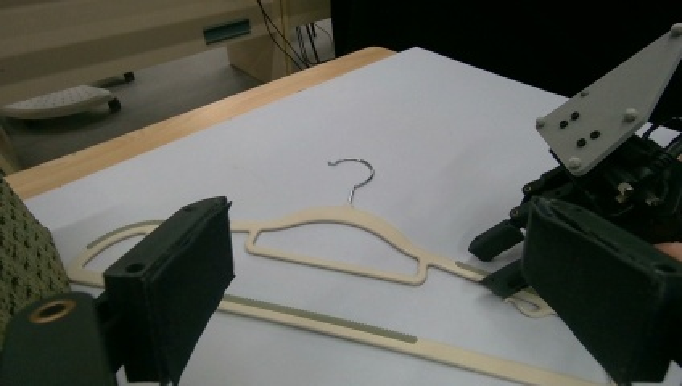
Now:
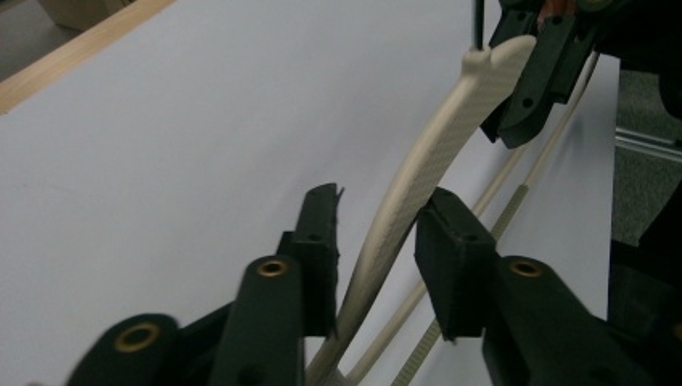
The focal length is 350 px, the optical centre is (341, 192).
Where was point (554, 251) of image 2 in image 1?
hidden
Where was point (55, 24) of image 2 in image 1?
[230, 64]
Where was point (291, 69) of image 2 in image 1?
[435, 139]
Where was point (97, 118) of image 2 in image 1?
[287, 136]
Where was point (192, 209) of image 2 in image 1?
[344, 216]
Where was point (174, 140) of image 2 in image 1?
[338, 165]
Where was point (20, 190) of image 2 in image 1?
[231, 169]
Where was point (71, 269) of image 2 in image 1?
[257, 229]
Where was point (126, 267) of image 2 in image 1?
[293, 239]
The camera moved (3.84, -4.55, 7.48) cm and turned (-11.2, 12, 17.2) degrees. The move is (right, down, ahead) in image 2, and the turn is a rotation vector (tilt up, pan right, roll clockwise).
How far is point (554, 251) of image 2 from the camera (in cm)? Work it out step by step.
In image 1: hidden, so can't triangulate
Depth by eye ≈ 21.7 cm
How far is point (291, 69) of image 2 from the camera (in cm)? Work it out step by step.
In image 1: (435, 139)
Lens distortion: small
Corrected for the turn = (435, 139) rotated by (11.2, -12, -17.2) degrees = (333, 54)
Parallax in x = 333 − 291 = 42 px
Pixels from centre = 333 − 341 = -8 px
Depth = (focal length × move right − pixels from centre × move ahead) / parallax = (350 × 3.84 − (-8) × 7.48) / 42 = (1344 − (-59.84)) / 42 = 1403.84 / 42 = 33.4 cm
